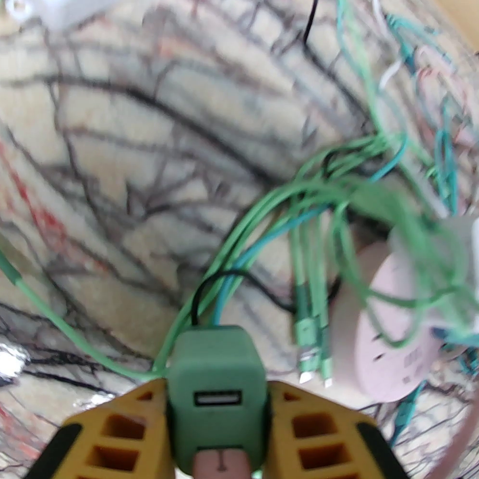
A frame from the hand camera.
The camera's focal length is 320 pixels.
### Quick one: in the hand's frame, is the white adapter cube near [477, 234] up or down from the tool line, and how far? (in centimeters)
up: 3.7 centimeters

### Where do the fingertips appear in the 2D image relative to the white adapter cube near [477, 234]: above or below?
below

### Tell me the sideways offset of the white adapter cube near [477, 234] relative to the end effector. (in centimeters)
right: 11.8 centimeters

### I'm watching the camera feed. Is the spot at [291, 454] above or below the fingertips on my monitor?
below

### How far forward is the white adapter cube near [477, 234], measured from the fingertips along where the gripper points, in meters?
0.026 meters

